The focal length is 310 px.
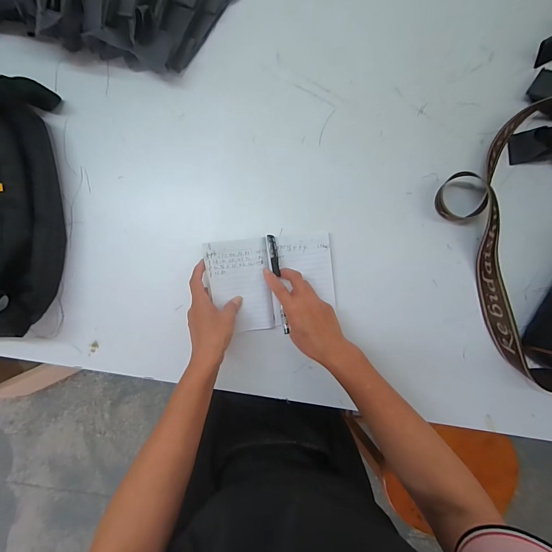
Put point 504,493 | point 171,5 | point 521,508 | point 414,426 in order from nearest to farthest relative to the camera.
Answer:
point 414,426, point 171,5, point 504,493, point 521,508

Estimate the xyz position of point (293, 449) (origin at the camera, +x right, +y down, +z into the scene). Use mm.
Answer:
(24, 235, 416)

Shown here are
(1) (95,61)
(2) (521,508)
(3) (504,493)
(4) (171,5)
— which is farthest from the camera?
(2) (521,508)

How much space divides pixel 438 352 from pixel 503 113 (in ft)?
1.256

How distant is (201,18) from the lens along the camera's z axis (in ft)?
1.466

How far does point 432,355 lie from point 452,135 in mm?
350

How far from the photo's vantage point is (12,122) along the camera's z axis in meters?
0.406

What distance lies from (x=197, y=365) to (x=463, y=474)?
304 millimetres

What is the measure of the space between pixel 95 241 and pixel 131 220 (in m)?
0.063

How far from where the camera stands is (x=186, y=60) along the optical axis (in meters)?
0.456

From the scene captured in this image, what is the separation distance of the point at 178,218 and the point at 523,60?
59.8 cm

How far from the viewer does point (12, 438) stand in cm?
138.5

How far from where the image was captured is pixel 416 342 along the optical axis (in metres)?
0.494

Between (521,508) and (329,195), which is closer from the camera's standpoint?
(329,195)

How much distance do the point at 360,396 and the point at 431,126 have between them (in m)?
0.423

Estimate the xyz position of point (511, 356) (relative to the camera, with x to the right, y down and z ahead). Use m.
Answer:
(0.356, 0.122, 0.463)

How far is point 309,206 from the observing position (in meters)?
0.475

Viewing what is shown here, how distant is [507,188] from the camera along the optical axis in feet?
1.612

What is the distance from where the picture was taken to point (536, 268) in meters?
0.489

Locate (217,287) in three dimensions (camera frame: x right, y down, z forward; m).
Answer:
(-0.085, 0.017, 0.448)

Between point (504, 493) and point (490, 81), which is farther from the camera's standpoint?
point (504, 493)

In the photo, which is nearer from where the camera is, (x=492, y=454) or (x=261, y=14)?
(x=261, y=14)

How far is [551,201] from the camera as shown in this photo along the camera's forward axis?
1.611 feet
